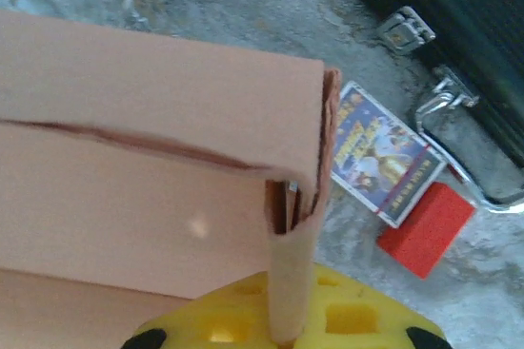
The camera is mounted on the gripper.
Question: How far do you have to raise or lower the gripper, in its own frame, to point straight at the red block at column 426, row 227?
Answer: 8.0cm down.

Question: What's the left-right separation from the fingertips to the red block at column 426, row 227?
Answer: 9.5cm right.

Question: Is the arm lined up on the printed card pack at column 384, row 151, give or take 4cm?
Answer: No.

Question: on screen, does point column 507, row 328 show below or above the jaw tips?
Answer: Below.

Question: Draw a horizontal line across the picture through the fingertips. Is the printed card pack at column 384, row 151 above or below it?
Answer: Above.

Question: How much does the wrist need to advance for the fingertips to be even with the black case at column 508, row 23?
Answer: 14.9cm.

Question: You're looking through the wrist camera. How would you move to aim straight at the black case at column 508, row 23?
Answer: 12.9cm right / 4.6cm up.

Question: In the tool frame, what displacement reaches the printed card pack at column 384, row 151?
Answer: 6.9cm right / 3.8cm down / 15.5cm forward.

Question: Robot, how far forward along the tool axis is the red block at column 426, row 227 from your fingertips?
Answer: 12.7cm.

